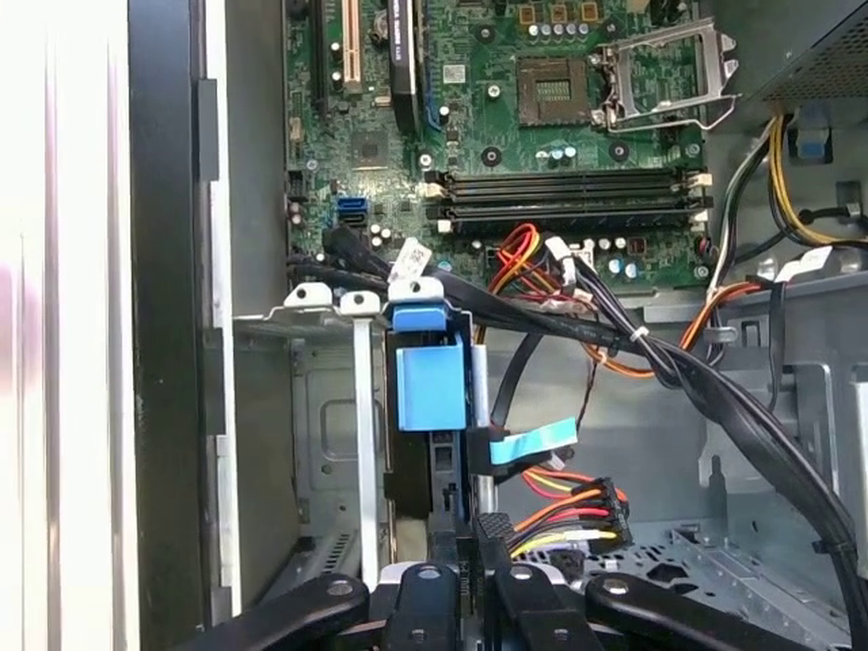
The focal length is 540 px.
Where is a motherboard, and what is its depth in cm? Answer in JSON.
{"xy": [444, 128], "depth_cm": 31.5}
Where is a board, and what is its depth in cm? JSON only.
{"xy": [354, 152], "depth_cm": 31.4}
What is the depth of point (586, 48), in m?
0.315
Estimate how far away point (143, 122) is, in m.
0.156
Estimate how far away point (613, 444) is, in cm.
32.3
